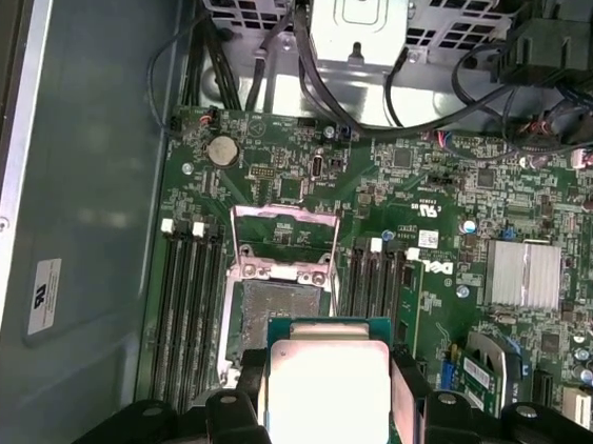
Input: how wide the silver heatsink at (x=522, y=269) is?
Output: 46 mm
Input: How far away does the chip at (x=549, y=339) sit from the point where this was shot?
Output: 276 mm
